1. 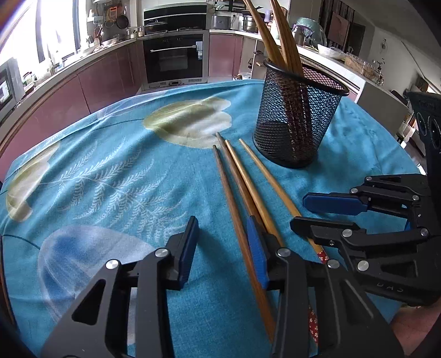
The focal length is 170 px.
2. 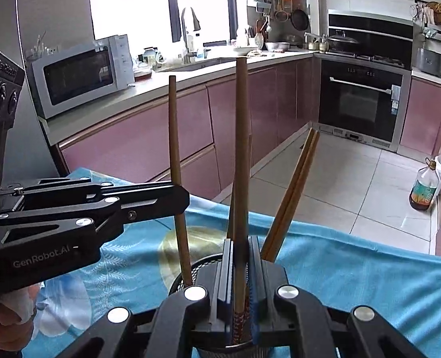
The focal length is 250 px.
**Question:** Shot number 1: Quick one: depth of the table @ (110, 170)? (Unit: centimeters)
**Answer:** 15.3

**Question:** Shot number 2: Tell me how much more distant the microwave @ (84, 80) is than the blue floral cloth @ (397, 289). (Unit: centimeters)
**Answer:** 60.4

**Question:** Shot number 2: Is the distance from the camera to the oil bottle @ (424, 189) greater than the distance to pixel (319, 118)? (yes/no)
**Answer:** No

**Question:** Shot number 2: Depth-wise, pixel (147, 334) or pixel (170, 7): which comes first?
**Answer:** pixel (147, 334)

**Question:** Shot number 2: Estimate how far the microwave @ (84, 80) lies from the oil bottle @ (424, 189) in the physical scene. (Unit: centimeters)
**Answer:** 193.1

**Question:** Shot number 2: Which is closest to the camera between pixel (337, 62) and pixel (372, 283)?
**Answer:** pixel (372, 283)

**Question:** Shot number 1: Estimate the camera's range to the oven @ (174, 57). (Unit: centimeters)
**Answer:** 172.3

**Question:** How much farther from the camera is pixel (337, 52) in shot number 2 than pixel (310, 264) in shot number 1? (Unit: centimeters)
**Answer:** 183.2

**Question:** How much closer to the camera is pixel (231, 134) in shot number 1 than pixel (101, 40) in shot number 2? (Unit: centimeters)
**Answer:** 58.5

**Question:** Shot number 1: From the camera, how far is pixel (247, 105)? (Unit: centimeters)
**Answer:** 25.2

